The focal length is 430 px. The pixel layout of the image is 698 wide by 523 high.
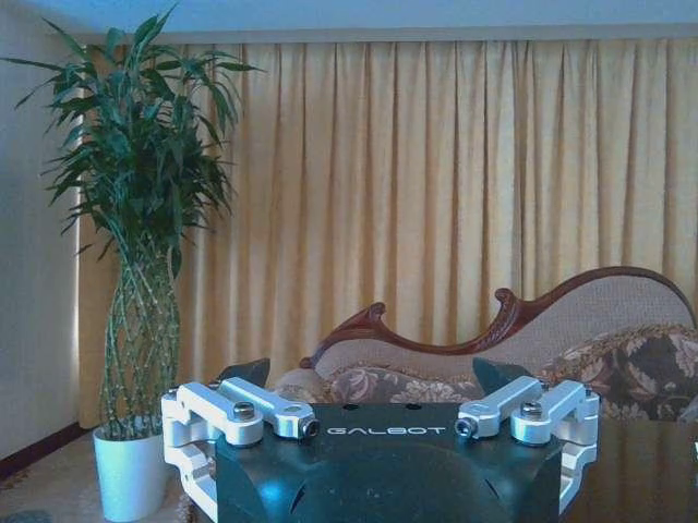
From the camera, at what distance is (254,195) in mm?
2496

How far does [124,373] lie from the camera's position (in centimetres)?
195.0

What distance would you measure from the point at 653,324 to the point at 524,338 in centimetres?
47.3

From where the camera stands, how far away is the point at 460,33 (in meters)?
2.312

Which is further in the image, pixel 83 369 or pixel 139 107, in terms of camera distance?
pixel 83 369

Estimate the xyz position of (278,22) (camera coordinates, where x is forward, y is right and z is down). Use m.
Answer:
(2.186, -0.371, -1.254)

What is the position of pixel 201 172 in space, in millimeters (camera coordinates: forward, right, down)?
(1857, -650, -408)

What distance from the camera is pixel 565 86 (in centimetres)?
241.0

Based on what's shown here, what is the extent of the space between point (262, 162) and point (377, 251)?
845mm

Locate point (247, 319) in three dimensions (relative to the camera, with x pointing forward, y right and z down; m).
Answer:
(2.497, -0.605, 0.311)

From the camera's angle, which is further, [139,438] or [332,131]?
[332,131]

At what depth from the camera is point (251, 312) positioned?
250.3cm

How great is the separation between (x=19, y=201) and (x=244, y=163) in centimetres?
114.4

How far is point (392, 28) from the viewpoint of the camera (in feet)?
7.480

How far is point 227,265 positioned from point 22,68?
1358mm

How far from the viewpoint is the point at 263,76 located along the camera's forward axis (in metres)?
2.471

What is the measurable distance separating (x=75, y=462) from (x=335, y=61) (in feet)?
8.517

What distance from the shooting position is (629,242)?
238.7cm

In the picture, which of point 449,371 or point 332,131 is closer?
point 449,371

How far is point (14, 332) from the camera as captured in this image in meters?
2.125

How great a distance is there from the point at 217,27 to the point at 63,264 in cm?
157.7
